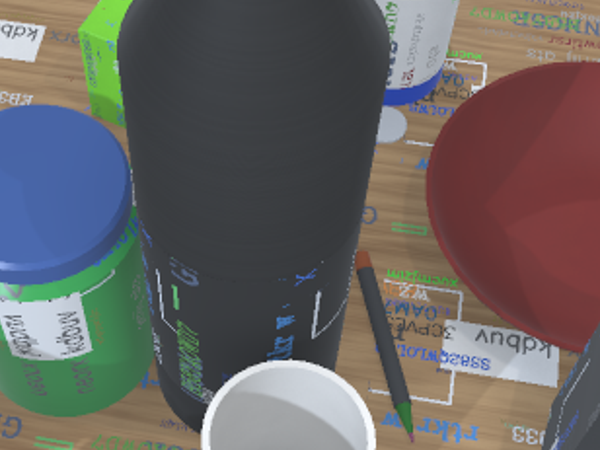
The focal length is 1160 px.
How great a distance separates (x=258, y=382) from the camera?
0.455 m

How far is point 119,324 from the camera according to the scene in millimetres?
496

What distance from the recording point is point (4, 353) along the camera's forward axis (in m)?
0.495

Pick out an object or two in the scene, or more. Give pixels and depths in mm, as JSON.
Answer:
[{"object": "jar", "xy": [45, 256], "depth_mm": 438}, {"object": "bottle", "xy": [250, 123], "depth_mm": 348}]

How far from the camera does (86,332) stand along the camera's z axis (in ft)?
1.579

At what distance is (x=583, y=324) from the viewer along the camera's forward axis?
585 mm

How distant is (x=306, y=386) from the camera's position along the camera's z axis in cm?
46.1
